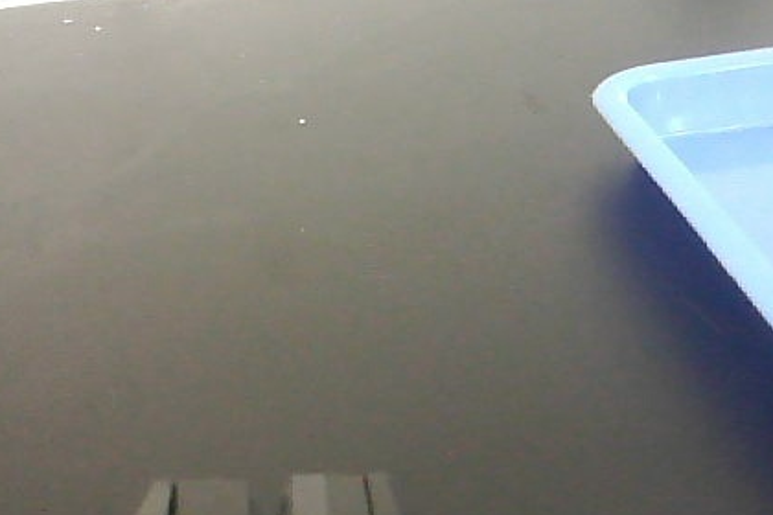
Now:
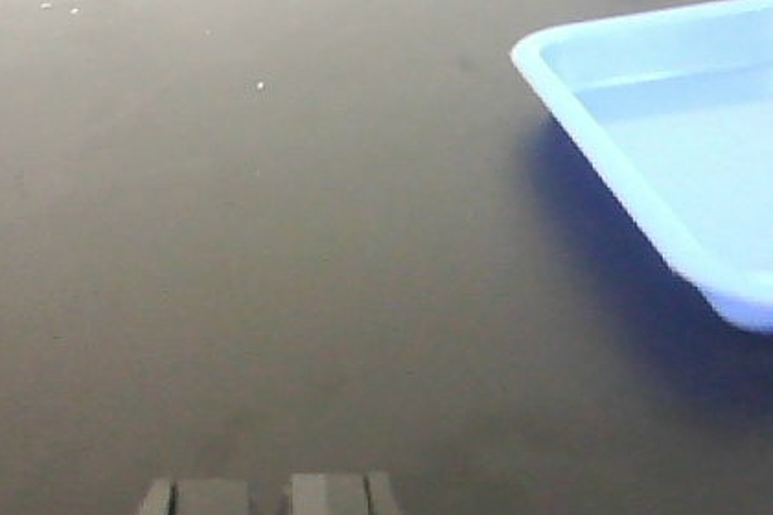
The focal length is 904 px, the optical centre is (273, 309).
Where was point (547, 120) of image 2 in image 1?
[635, 173]
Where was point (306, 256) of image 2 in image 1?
[361, 340]
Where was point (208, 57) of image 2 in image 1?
[243, 86]
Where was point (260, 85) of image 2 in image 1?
[301, 121]
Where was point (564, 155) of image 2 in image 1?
[658, 219]
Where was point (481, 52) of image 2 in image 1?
[548, 86]
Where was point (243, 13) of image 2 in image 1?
[280, 35]
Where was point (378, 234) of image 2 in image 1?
[445, 314]
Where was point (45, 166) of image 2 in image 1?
[62, 214]
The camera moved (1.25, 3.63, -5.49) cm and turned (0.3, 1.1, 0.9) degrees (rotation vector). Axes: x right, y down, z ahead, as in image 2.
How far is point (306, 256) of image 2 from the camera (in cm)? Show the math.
In image 1: (361, 340)
Lens distortion: small
With the camera's turn undone = (361, 340) rotated by (-0.3, -1.1, -0.9) degrees = (344, 343)
Disparity in y = 343 - 256 = 87 px
Pixels from centre = 343 - 309 = 34 px
Depth = (focal length * move down - pixels from centre * move ahead) / disparity = (904 * 3.63 - 34 * (-5.49)) / 87 = (3281.52 - (-186.66)) / 87 = 3468.18 / 87 = 39.9 cm
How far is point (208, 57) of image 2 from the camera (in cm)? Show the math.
In image 1: (243, 86)
Lens distortion: small
With the camera's turn undone = (243, 86) rotated by (-0.3, -1.1, -0.9) degrees = (222, 91)
Disparity in y = 91 - 57 = 34 px
Pixels from centre = 91 - 309 = -218 px
Depth = (focal length * move down - pixels from centre * move ahead) / disparity = (904 * 3.63 - (-218) * (-5.49)) / 34 = (3281.52 - 1196.82) / 34 = 2084.7 / 34 = 61.3 cm
